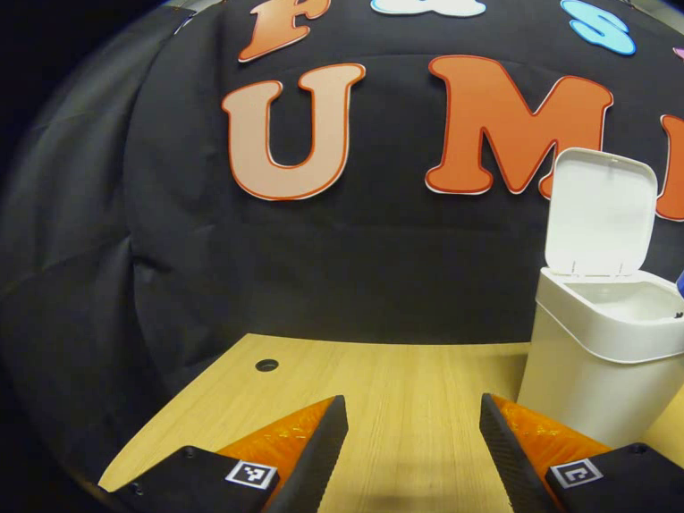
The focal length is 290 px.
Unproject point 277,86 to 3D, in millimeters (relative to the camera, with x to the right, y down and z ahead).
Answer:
(-148, -370, 455)

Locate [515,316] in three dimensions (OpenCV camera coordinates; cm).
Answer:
(36.6, 14.5, 51.5)

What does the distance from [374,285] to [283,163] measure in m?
0.318

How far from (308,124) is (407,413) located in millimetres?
608

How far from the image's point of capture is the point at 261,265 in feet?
1.953

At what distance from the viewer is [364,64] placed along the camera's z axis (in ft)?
1.347

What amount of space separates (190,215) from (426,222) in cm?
49.7

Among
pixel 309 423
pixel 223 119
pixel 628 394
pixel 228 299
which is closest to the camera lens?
pixel 309 423

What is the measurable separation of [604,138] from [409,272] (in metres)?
0.497

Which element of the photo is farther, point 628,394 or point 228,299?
point 228,299

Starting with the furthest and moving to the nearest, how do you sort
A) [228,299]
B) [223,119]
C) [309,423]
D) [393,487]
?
[228,299], [223,119], [393,487], [309,423]

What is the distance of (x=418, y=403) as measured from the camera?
442 mm

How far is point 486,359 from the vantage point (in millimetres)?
529

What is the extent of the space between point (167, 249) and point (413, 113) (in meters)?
0.582

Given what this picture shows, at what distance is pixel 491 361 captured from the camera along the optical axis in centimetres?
52.1

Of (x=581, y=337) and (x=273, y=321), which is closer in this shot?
(x=581, y=337)

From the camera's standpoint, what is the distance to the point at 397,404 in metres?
0.448

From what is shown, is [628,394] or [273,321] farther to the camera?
[273,321]

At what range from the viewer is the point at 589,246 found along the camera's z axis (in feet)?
0.931

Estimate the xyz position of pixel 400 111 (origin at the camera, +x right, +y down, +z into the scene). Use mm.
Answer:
(83, -286, 430)

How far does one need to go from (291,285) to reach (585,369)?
542mm

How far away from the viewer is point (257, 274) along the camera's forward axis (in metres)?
0.606

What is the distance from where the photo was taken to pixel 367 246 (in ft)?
1.739
